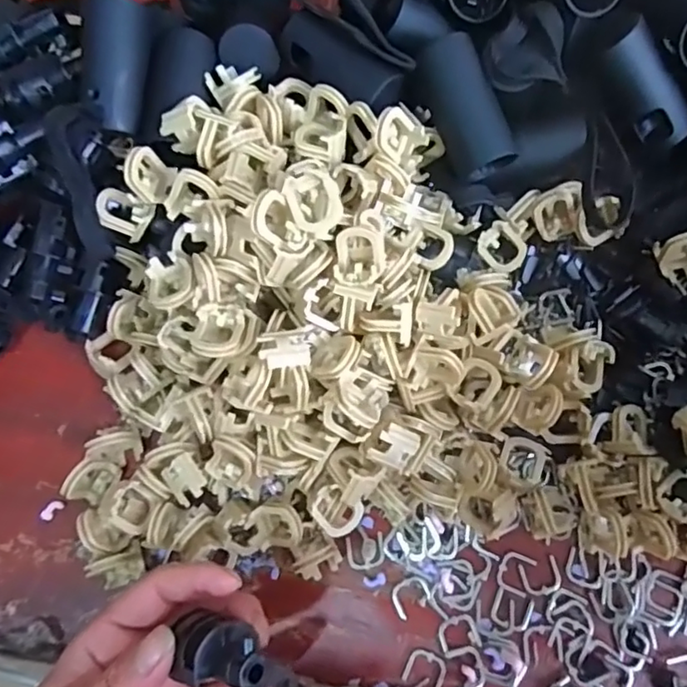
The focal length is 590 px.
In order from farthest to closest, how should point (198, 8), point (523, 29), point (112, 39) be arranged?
1. point (198, 8)
2. point (112, 39)
3. point (523, 29)

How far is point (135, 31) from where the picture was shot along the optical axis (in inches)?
11.78

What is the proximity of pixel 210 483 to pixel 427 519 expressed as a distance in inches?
4.20

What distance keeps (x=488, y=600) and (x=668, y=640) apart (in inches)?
3.49

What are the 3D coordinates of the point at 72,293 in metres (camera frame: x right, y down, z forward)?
(-0.135, -0.026, 0.320)

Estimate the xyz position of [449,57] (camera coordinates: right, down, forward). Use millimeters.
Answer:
(50, -131, 266)

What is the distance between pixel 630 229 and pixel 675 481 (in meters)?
0.13

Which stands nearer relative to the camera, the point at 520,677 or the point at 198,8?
the point at 520,677

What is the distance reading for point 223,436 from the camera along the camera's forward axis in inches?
11.11

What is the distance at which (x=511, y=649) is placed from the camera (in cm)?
27.6

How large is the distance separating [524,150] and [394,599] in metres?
0.23

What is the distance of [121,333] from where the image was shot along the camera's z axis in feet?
1.06

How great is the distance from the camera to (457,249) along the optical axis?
30.8cm

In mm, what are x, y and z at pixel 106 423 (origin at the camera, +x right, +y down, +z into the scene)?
(-122, 42, 328)

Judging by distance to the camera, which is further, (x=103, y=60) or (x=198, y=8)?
(x=198, y=8)

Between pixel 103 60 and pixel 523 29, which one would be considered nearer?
pixel 523 29

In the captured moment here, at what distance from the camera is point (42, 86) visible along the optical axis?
31.6cm

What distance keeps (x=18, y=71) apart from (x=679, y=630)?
1.413 feet

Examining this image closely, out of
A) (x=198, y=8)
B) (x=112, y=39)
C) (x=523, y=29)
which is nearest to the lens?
(x=523, y=29)

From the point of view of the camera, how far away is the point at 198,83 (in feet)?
0.97

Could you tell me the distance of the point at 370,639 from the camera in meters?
0.29

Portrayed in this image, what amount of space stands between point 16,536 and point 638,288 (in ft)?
1.11

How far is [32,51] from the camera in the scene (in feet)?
1.08
